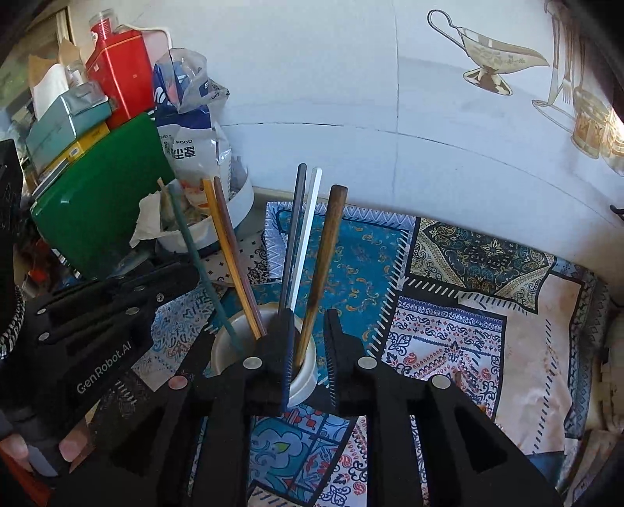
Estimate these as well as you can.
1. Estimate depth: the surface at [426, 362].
23.6 centimetres
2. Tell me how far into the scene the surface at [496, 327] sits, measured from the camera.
23.9 centimetres
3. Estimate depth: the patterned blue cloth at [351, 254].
35.2 centimetres
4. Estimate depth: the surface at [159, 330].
30.9 centimetres
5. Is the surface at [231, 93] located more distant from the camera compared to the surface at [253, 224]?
no
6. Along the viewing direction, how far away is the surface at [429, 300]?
28.6 centimetres
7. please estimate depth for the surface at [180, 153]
25.1 centimetres
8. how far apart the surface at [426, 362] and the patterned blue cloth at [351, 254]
18.7 centimetres
